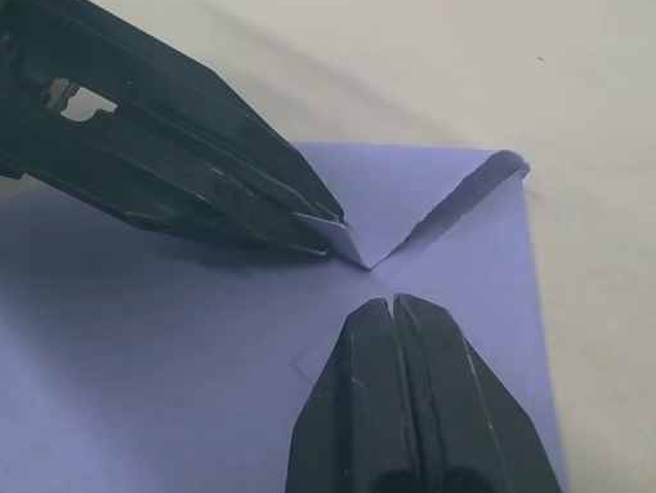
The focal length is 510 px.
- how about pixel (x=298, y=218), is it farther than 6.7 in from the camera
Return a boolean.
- false
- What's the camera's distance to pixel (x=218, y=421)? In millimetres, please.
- 89 mm
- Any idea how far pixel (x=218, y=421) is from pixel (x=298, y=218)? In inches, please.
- 1.6 in
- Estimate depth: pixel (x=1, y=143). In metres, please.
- 0.094 m
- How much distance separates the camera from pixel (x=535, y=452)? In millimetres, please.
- 60 mm
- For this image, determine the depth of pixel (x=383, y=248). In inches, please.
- 4.4 in
